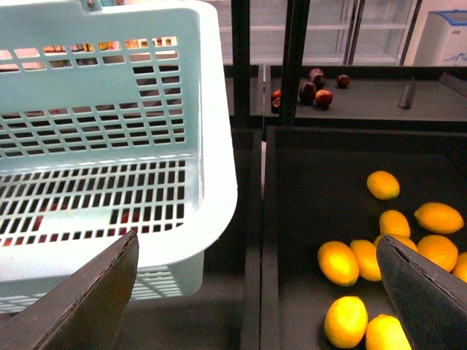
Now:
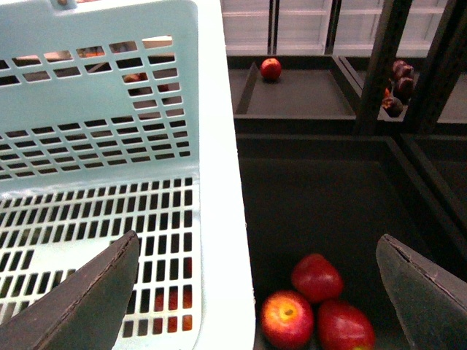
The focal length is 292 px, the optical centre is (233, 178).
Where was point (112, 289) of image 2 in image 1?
on the gripper
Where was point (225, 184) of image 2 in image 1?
moved
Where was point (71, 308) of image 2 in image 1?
on the gripper
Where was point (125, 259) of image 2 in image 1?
on the gripper
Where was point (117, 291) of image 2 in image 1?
on the gripper
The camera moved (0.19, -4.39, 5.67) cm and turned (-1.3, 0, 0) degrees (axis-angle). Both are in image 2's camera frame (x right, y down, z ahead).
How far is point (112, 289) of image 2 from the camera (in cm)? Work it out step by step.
Same point in image 1: it moves with the camera, so can't triangulate
Depth by eye ≈ 8.1 cm
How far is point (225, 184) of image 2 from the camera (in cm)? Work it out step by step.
Same point in image 1: it moved, so can't triangulate
Depth by eye ≈ 12.2 cm
